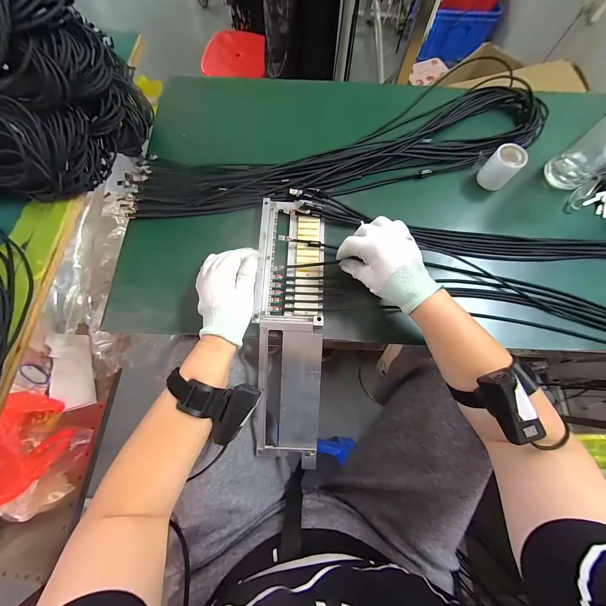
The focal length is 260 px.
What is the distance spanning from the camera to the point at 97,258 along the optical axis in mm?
490

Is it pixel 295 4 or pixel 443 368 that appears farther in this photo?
pixel 295 4

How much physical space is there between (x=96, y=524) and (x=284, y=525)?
0.215m

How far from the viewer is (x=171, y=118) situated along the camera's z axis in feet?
1.781

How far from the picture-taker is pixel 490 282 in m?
0.400

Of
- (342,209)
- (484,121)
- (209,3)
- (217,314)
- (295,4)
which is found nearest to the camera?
(217,314)

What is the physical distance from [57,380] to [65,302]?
298mm

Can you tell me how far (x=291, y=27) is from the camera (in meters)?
0.745

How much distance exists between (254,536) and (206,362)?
25.7 centimetres

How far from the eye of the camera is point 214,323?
313 millimetres

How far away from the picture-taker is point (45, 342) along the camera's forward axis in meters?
0.627

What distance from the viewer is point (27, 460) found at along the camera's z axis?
0.524 metres

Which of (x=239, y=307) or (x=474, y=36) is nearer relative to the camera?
(x=239, y=307)

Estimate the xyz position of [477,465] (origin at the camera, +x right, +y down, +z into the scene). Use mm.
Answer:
(227, 211, 341)

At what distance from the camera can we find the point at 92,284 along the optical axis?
0.488 meters

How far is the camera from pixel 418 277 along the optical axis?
30.5 centimetres

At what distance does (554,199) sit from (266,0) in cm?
88.3

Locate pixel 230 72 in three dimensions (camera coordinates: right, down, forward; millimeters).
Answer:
(-287, -910, 1034)

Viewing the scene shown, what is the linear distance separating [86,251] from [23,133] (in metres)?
0.198

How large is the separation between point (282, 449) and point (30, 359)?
2.170 feet

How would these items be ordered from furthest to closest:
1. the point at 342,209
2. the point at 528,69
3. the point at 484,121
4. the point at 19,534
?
the point at 528,69, the point at 19,534, the point at 484,121, the point at 342,209

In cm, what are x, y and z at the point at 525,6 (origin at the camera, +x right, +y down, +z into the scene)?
(105.1, -139.9, 123.8)
